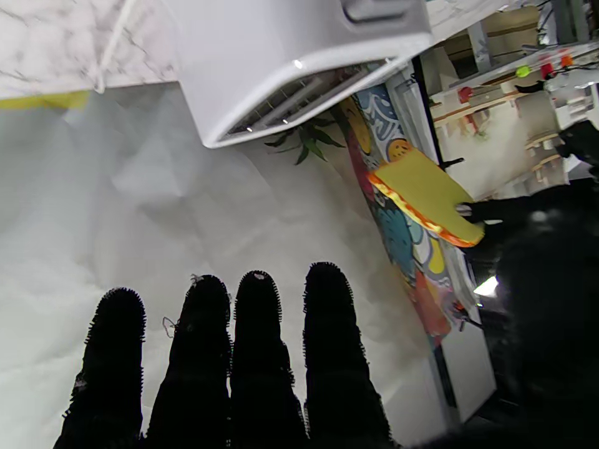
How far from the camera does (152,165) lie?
861 millimetres

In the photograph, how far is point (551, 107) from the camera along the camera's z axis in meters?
3.404

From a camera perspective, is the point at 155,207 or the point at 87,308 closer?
the point at 87,308

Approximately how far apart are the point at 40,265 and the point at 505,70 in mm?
2865

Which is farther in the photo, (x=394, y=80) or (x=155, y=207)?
(x=394, y=80)

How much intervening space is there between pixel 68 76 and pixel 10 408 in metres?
0.607

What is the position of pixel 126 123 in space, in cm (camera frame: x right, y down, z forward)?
(-44.7, -26.2, 83.6)

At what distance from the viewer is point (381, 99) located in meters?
1.390

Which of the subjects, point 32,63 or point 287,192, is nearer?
point 32,63

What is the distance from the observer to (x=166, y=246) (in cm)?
83.9

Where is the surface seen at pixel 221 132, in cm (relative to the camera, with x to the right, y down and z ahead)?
(-7.3, -8.5, 31.1)

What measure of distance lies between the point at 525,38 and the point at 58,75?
11.315 feet

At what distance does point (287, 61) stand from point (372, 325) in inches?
39.01

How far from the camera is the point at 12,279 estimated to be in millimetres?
582

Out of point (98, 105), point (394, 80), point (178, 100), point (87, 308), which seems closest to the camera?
point (87, 308)

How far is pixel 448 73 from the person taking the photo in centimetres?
256.7

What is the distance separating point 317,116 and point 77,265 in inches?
34.20

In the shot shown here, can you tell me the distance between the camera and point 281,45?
20.0 cm

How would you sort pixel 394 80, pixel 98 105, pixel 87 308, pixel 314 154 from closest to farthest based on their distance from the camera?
pixel 87 308
pixel 98 105
pixel 314 154
pixel 394 80

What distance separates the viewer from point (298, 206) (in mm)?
1029

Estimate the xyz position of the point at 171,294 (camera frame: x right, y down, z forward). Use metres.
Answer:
(-0.319, 0.173, 0.811)

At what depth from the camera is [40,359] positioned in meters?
0.613

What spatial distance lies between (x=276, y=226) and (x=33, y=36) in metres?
0.715
